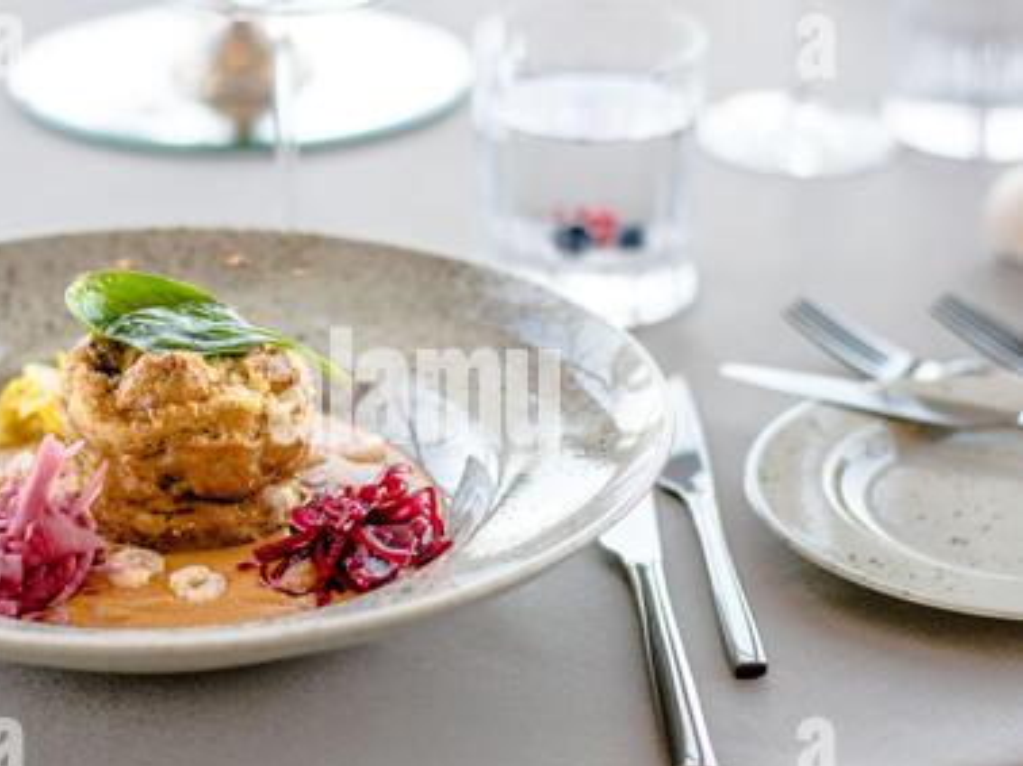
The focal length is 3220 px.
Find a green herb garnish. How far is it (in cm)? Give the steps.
Location: (171, 318)
Edge pixels: (69, 290), (342, 372)
Apparent span = √((342 − 69)² + (372 − 290)²) = 285 px
Physical span ≈ 9.0 cm
Depth = focal length × physical span / apparent span = 3220 × 9.0 / 285 = 101.7 cm
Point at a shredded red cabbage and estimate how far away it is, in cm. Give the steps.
Location: (355, 537)
Edge pixels: (244, 567), (437, 507)
Apparent span = √((437 − 244)² + (567 − 507)²) = 202 px
Physical span ≈ 6.2 cm
Depth = focal length × physical span / apparent span = 3220 × 6.2 / 202 = 98.8 cm
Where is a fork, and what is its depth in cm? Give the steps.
Location: (867, 347)
Edge pixels: (783, 315), (967, 372)
Apparent span = √((967 − 783)² + (372 − 315)²) = 193 px
Physical span ≈ 7.2 cm
Depth = focal length × physical span / apparent span = 3220 × 7.2 / 193 = 120.1 cm
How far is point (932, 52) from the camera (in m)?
1.42
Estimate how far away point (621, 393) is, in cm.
103.8
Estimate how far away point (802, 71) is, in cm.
145.6
